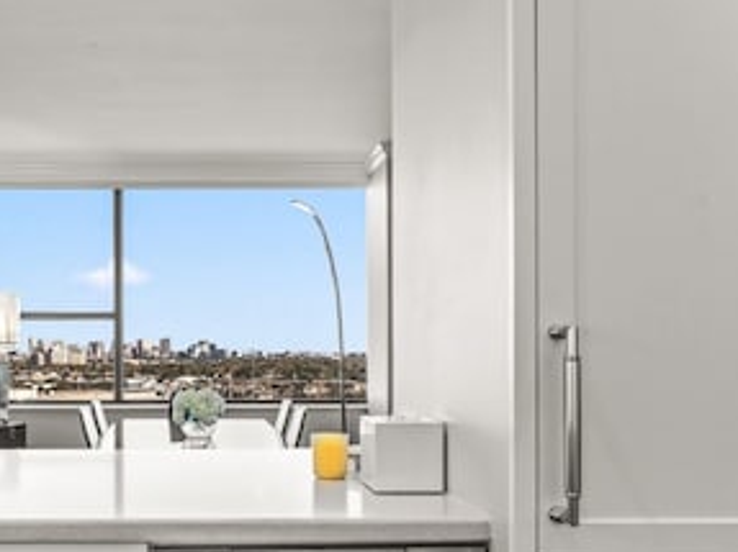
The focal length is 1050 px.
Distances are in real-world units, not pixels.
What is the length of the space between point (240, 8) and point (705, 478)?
11.0ft

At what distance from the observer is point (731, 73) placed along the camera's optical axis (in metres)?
1.75

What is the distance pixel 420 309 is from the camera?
7.59 feet

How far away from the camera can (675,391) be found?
1.70 m

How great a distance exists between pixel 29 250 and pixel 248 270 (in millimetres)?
1769

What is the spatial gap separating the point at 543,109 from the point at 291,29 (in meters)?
3.31

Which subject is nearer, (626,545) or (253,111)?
(626,545)

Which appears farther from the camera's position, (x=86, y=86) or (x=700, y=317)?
(x=86, y=86)

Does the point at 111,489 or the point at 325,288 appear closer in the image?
the point at 111,489

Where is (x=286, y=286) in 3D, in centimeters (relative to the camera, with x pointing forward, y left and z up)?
(861, 68, -9)

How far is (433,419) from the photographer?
216 centimetres

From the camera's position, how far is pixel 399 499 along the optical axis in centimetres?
198

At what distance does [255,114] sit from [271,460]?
4.22 metres

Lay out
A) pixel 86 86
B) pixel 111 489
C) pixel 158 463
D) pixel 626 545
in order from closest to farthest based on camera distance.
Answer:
1. pixel 626 545
2. pixel 111 489
3. pixel 158 463
4. pixel 86 86

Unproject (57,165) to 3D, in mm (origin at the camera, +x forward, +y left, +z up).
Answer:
(7975, 2403, 863)

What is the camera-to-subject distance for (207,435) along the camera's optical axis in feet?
12.6

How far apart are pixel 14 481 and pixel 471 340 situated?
3.27ft

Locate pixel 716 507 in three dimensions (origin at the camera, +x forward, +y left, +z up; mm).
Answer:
(1708, -527, -360)

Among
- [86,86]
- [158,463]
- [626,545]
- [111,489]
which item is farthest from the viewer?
[86,86]

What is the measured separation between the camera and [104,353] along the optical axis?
27.0 ft

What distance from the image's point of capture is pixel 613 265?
1703 millimetres

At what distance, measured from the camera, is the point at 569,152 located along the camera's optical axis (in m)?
1.70

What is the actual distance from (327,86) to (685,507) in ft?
14.7
